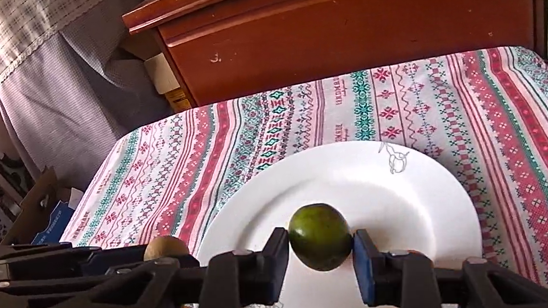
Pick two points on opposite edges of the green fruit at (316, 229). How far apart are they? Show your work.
Real size ≈ 2.9 cm
Edge pixels: (305, 205), (335, 268)
Apparent size = √((335 − 305)² + (268 − 205)²) = 70 px
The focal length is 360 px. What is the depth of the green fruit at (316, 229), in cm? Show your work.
Distance from the camera = focal length × real size ÷ apparent size = 360 × 2.9 ÷ 70 = 14.9 cm
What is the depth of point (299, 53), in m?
0.387
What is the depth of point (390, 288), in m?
0.095
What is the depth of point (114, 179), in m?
0.404
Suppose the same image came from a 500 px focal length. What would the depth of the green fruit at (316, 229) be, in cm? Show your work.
Distance from the camera = focal length × real size ÷ apparent size = 500 × 2.9 ÷ 70 = 20.7 cm
